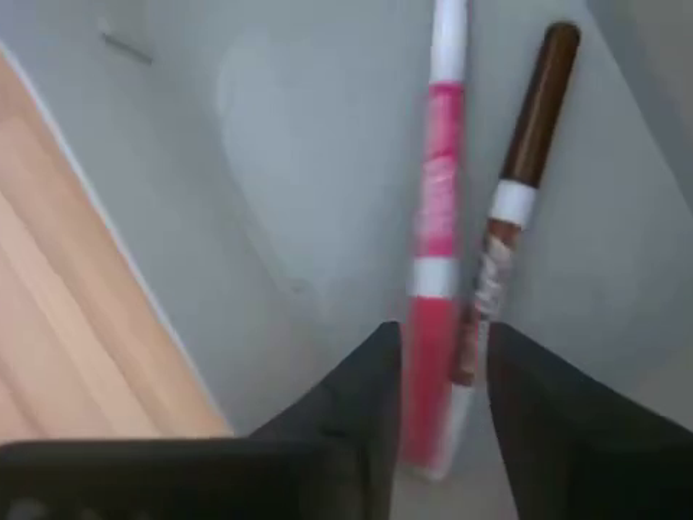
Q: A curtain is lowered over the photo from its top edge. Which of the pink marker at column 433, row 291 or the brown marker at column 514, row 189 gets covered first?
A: The brown marker
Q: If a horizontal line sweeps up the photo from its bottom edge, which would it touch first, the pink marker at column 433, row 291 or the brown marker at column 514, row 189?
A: The pink marker
